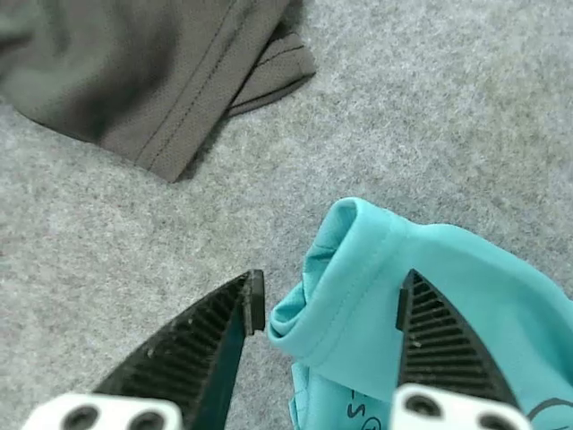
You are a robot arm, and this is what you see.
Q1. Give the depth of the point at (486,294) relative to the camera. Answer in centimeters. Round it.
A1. 14 cm

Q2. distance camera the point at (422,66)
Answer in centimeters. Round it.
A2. 18 cm

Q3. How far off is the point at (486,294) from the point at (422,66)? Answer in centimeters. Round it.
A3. 10 cm

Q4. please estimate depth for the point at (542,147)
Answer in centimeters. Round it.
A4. 18 cm

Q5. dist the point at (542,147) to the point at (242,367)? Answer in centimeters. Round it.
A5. 17 cm

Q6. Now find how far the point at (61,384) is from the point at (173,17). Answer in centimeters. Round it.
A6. 16 cm

